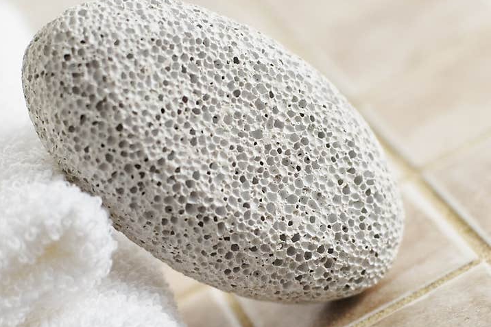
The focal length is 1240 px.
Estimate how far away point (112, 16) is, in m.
0.260
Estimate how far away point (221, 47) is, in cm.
26.8
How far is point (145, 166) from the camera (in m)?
0.255
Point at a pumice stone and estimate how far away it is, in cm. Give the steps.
Pixel: (214, 149)
Endpoints: (36, 34), (390, 262)
Size in pixels = sqrt((390 - 36)**2 + (262 - 34)**2) = 421 px
Real size ~ 9.0 cm
Distance from the camera = focal length * real size / size in pixels = 1240 * 9.0 / 421 = 26.5 cm
